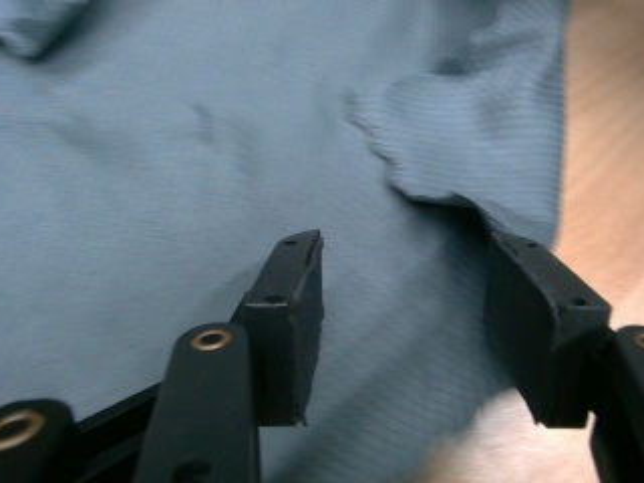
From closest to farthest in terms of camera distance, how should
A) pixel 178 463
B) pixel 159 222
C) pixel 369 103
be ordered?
pixel 178 463, pixel 159 222, pixel 369 103

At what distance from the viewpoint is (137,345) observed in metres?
0.105

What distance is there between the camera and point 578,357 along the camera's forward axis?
67 mm

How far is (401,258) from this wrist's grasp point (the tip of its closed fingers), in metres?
0.014

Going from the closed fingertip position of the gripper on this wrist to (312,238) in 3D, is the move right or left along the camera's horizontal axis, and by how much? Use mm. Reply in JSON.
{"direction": "left", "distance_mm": 22}

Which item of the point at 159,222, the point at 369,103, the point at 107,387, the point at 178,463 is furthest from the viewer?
the point at 369,103

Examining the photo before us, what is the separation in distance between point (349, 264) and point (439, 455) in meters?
0.054

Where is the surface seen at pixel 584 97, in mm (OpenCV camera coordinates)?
(101, -55, 158)

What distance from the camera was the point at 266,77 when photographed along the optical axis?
149 mm

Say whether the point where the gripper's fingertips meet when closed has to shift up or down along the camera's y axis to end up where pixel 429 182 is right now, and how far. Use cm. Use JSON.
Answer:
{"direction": "up", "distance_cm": 2.6}

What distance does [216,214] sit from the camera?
12.7cm

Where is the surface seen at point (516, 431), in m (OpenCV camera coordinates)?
(0.050, 0.049, 0.108)

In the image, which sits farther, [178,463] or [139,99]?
[139,99]

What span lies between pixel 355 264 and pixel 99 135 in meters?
0.084

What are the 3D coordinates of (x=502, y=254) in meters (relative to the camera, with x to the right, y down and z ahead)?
(0.038, 0.003, 0.088)

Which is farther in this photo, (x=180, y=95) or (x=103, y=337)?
(x=180, y=95)

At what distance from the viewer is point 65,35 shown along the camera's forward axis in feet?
0.489

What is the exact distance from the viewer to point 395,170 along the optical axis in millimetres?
136

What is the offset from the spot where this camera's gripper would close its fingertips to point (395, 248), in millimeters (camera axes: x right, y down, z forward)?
(1, -6, 14)

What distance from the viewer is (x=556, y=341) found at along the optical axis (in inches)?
2.65

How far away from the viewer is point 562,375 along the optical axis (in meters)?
0.069

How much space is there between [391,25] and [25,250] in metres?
0.141

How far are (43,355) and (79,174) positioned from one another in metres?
0.050

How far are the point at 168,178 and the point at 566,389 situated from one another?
0.113m

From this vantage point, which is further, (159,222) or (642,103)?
(642,103)

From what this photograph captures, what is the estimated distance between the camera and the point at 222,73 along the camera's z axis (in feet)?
0.487
